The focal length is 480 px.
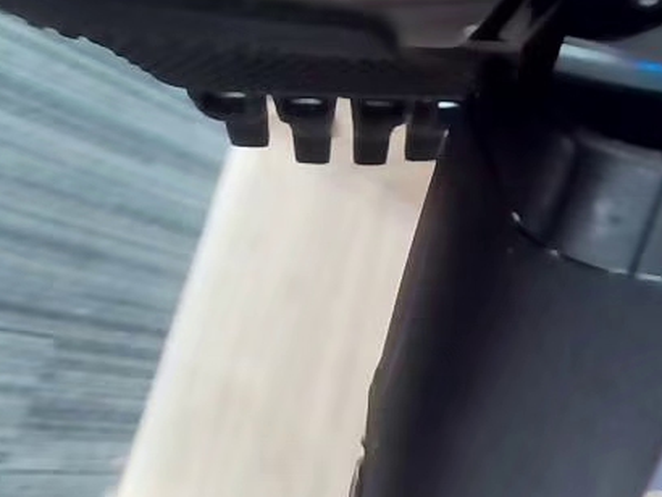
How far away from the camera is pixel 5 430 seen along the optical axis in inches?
22.11

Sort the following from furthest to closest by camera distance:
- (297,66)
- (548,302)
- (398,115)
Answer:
(398,115), (297,66), (548,302)

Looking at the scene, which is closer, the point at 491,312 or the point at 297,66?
the point at 491,312

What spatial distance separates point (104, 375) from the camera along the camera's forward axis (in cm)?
61.4

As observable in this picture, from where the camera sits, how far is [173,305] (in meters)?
0.660

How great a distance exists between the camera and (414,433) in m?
0.055

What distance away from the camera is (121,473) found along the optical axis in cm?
62.5

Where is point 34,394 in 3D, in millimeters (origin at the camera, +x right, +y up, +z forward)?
(-322, -159, 576)

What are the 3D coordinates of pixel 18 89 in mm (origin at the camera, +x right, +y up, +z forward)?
(-344, 178, 569)

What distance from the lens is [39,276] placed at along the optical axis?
1.901 ft

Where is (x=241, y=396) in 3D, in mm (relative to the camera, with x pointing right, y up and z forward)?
(-113, -188, 645)

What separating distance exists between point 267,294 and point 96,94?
0.322 m

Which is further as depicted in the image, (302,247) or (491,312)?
(302,247)

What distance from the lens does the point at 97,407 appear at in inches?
24.04

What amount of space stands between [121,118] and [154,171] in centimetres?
7.4

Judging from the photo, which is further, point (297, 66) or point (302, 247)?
point (302, 247)

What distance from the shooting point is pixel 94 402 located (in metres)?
0.608

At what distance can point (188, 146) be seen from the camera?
0.673m

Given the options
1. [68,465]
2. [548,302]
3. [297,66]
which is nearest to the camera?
[548,302]

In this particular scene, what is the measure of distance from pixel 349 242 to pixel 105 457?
0.405 meters

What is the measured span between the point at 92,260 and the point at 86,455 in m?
0.225

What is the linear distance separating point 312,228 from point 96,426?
0.353 metres

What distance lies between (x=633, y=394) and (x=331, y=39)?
1.94 inches
